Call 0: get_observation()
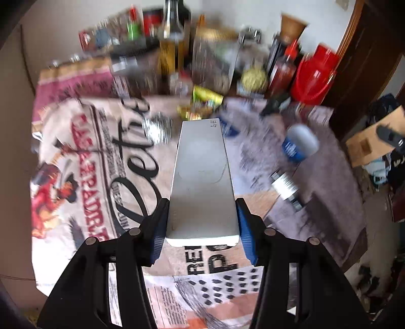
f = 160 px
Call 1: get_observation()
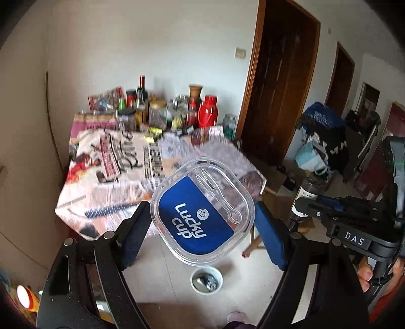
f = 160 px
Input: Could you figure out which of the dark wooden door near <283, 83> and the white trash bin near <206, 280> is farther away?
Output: the dark wooden door
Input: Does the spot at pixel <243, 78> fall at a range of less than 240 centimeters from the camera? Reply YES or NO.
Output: YES
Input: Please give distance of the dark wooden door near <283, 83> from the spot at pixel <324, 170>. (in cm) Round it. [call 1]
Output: approx. 109 centimeters
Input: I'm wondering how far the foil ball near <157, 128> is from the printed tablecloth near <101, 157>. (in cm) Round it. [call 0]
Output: approx. 12 centimeters
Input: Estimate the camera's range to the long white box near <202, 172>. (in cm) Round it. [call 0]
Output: approx. 12 centimeters
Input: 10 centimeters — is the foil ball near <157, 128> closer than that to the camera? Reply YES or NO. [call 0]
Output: NO
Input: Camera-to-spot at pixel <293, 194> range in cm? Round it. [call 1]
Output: approx. 148 centimeters
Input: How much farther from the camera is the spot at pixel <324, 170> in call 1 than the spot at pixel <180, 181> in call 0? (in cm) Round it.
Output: 104 centimeters
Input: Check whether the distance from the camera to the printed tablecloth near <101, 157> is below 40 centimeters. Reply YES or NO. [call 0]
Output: YES
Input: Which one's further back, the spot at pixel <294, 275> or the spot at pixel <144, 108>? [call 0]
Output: the spot at pixel <144, 108>
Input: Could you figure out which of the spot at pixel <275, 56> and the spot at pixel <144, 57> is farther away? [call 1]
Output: the spot at pixel <275, 56>
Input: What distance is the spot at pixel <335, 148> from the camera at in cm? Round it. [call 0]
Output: approx. 29 centimeters
